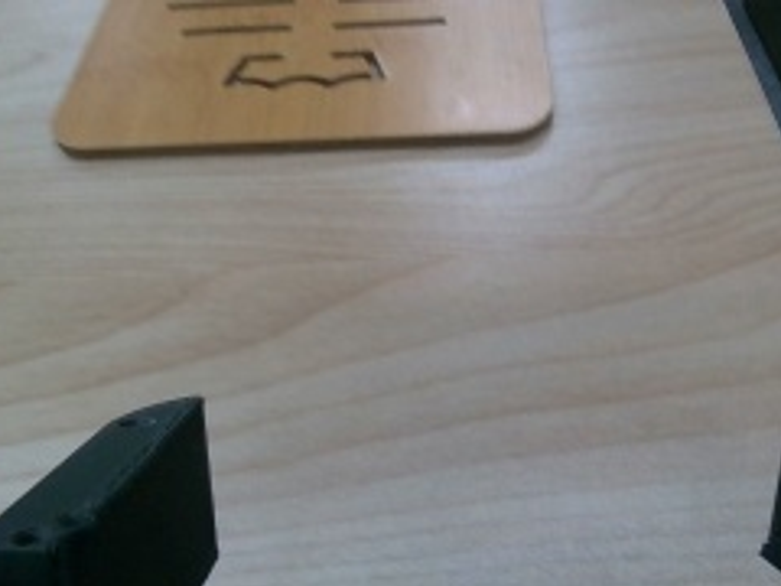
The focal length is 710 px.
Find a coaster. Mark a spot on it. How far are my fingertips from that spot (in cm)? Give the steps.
Where the fingertips would meet: pixel (490, 431), depth ≈ 11.2 cm
Coaster: pixel (209, 73), depth ≈ 20.7 cm
Forward = object depth - fingertip depth = 20.7 - 11.2 = 9.5 cm
Right of the fingertips ≈ -7.5 cm
Down from the fingertips ≈ -9.9 cm
Total distance = √(forward² + right² + down²) = √(9.5² + (-7.5)² + (-9.9)²) = 15.6 cm
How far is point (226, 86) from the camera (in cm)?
20.3
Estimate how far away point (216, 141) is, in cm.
19.0
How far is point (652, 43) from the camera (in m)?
0.209
